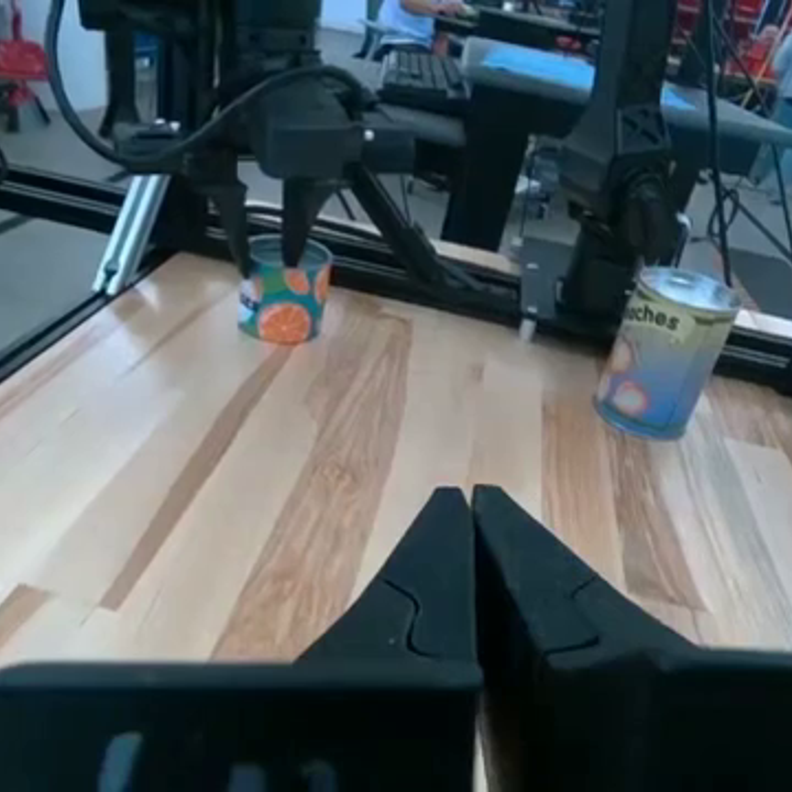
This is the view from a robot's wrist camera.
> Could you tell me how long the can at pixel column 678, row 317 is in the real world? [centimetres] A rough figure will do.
11 cm
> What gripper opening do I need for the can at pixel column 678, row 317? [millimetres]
63 mm
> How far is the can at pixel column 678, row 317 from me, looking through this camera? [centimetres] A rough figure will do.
45 cm
